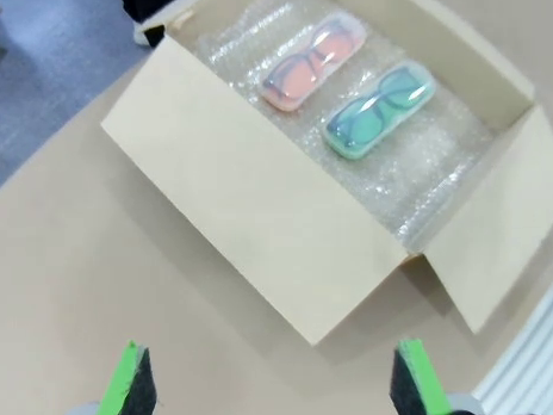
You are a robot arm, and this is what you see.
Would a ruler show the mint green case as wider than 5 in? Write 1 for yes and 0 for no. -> 0
